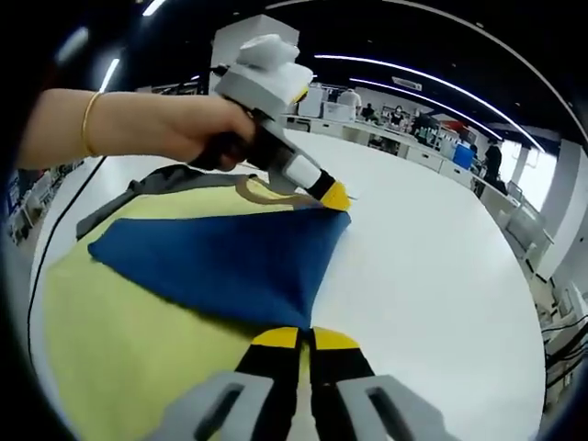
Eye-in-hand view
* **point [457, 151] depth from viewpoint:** 1.581 metres.
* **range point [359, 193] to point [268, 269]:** 0.253 metres.
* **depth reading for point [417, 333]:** 0.135 metres.
